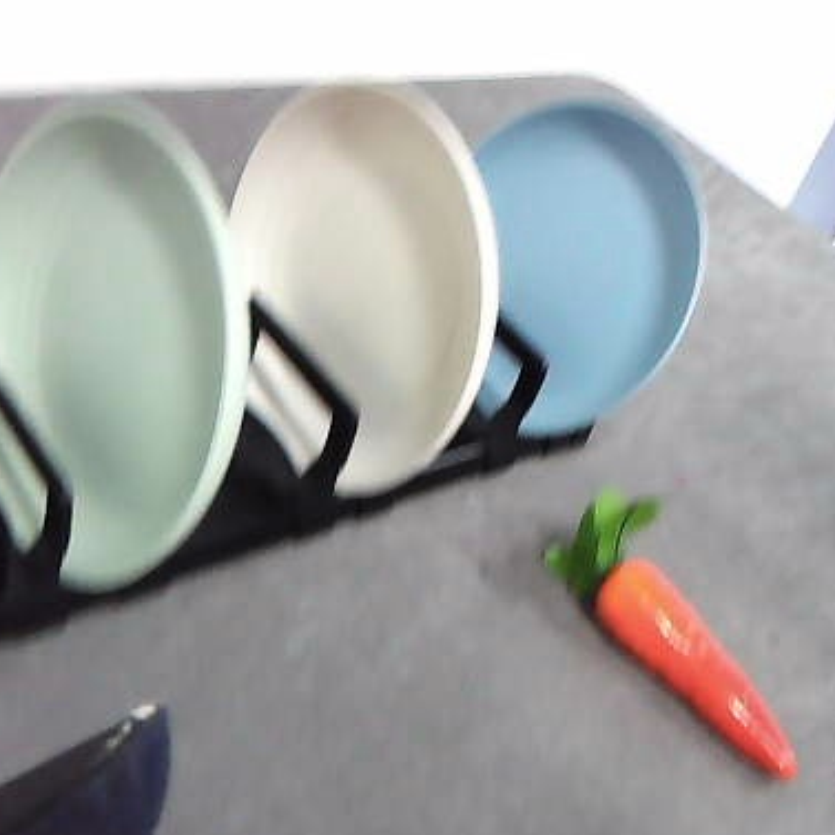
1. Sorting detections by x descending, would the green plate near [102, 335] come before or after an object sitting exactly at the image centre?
after
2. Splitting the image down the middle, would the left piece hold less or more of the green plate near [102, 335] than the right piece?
more
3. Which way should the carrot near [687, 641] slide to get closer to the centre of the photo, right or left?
left
